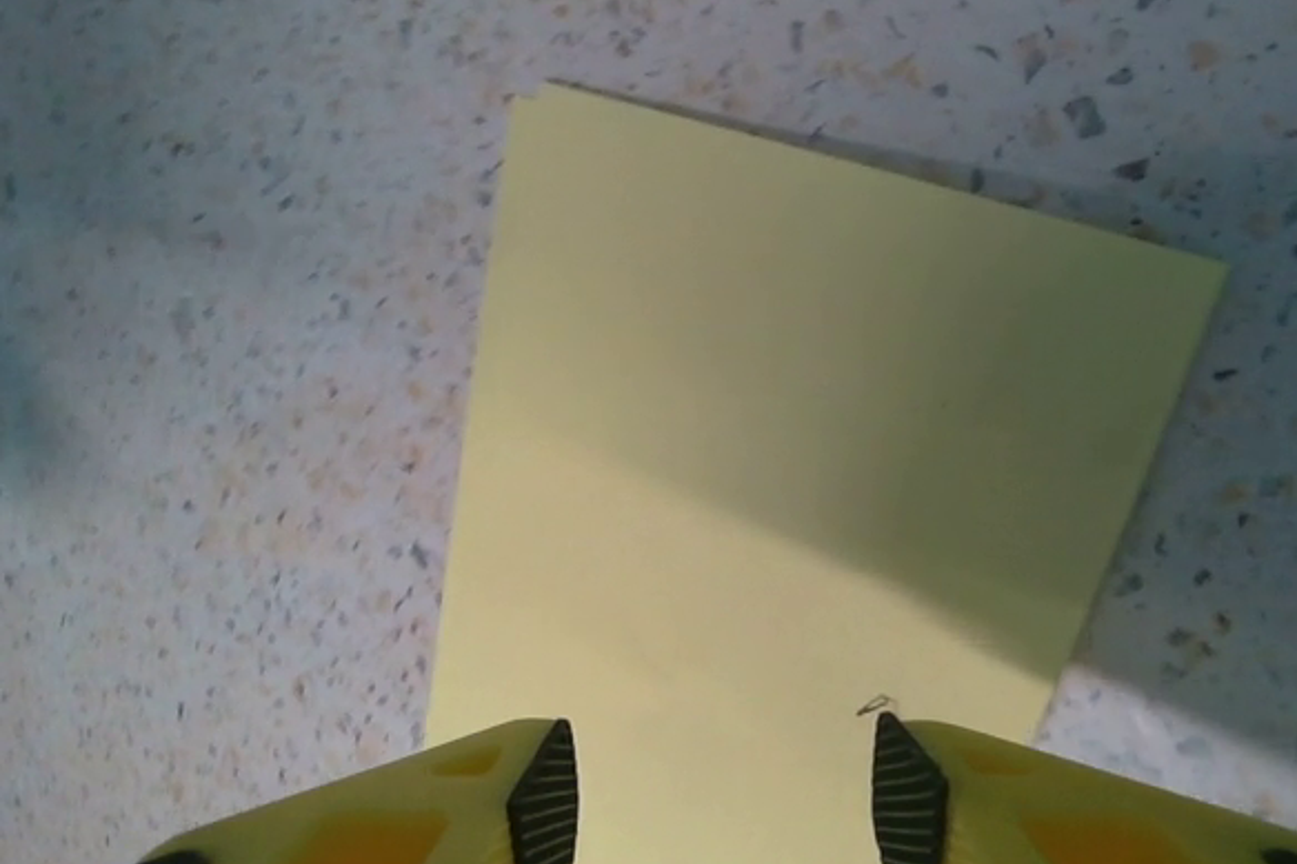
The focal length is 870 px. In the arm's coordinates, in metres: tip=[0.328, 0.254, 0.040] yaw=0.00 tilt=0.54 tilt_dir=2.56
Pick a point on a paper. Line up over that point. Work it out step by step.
Paper: pixel (800, 476)
Going straight down, the gripper lands at: (827, 653)
Gap right in the picture: about -0.004 m
Gap up in the picture: about 0.025 m
Picture right, in the arm's axes = (cos(yaw), sin(yaw)) = (cos(0.00), sin(0.00)) = (1.000, 0.000)
Picture up, in the arm's axes = (-sin(yaw), cos(yaw)) = (0.000, 1.000)
Move = gap right * picture right + gap up * picture up = -0.004 * (1.000, 0.000) + 0.025 * (0.000, 1.000) = (-0.004, 0.025) m
Goal = tip + move = (0.328, 0.254) + (-0.004, 0.025) = (0.324, 0.279) m
Length of the move = sqrt((-0.004)^2 + 0.025^2) = 0.025 m
Lined up before the move (within 0.02 m)? 0.025 >= 0.02, so no
